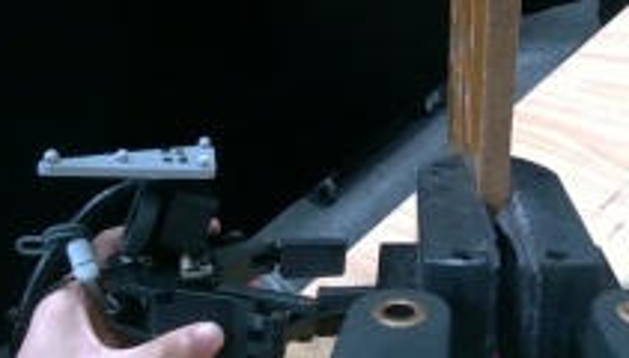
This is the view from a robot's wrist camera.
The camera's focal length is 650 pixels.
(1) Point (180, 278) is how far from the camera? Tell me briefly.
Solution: 0.327 meters or so.
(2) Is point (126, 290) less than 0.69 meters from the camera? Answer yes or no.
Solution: Yes.
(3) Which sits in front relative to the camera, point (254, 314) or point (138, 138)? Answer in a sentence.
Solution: Pretty sure it's point (254, 314).
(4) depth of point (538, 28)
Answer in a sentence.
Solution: I'd estimate 1.889 meters.
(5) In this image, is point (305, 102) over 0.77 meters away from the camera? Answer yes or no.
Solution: Yes.
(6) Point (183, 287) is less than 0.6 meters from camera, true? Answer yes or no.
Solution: Yes.
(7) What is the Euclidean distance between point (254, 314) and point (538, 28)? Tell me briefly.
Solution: roughly 1.813 meters
